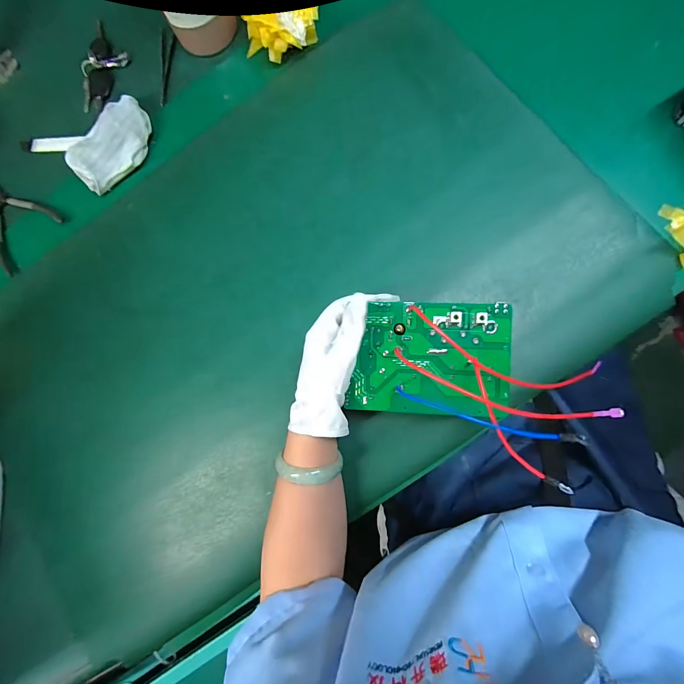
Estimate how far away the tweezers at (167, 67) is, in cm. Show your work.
Edges: (166, 27), (164, 107)
Actual size across the line of sight ~ 11.6 cm
Size in pixels = sqrt((166 - 164)**2 + (107 - 27)**2) = 80 px
Focal length ~ 330 px
Distance from the camera = focal length * actual size / size in pixels = 330 * 11.6 / 80 = 47.9 cm
